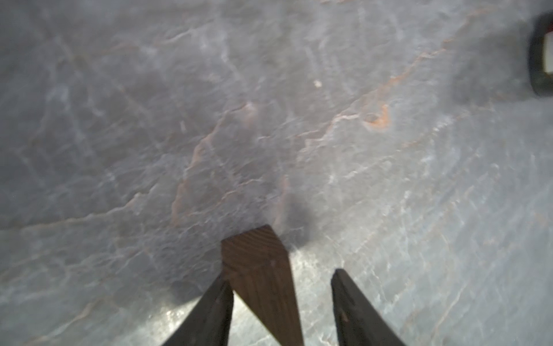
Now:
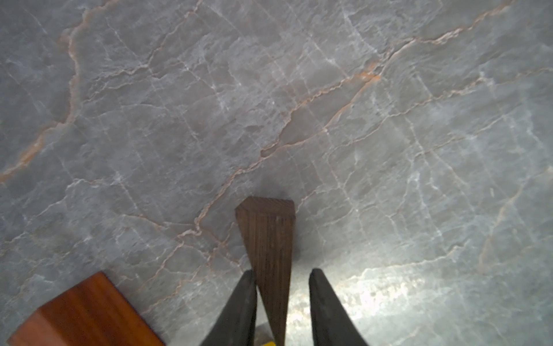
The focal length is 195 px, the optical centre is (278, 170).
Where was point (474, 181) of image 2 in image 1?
[155, 110]
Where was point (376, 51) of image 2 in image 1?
out of view
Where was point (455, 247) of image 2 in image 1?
[135, 197]
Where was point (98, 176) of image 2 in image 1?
out of view
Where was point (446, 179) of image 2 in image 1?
[111, 103]
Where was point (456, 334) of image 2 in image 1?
[147, 303]
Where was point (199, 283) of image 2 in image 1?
out of view
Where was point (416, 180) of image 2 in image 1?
[59, 100]
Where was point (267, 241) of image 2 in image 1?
moved
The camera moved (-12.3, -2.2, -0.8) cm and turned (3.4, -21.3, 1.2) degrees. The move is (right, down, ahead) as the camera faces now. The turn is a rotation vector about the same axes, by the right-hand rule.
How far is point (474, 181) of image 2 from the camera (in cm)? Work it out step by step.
Same point in image 1: (155, 110)
Lens distortion: small
Corrected for the turn = (155, 110) rotated by (-3.4, 21.3, -1.2) degrees = (240, 131)
Disparity in x = 240 − 474 = -234 px
Pixels from centre = 240 − 278 = -38 px
Depth = (focal length × move right − pixels from centre × move ahead) / disparity = (195 × (-12.3) − (-38) × (-0.8)) / (-234) = (-2398.5 − 30.4) / (-234) = -2428.9 / (-234) = 10.4 cm
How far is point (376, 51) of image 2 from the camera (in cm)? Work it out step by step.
Same point in image 1: out of view, so can't triangulate
Depth by eye ≈ 10.1 cm
